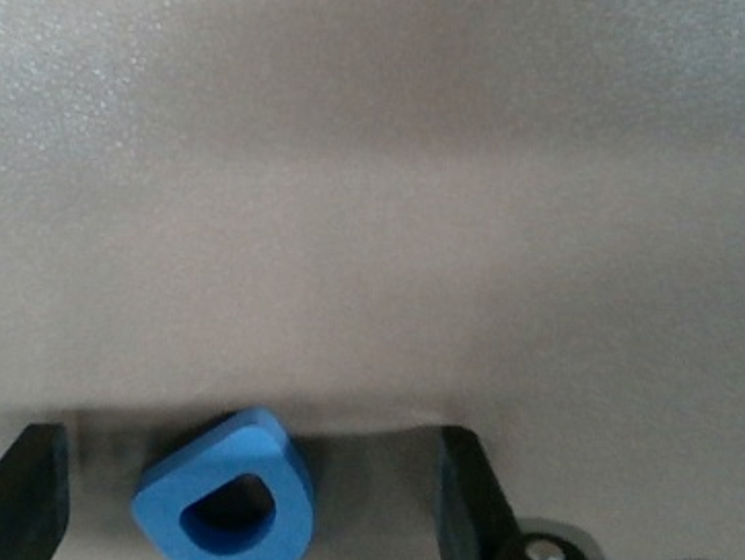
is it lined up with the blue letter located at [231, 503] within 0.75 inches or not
Yes
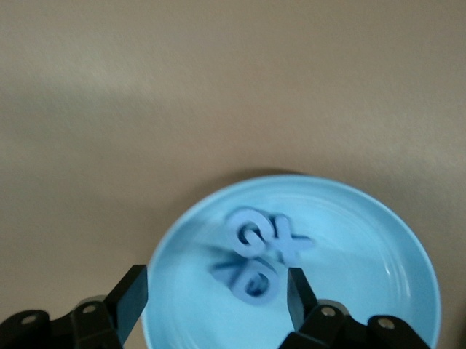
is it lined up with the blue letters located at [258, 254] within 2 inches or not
Yes
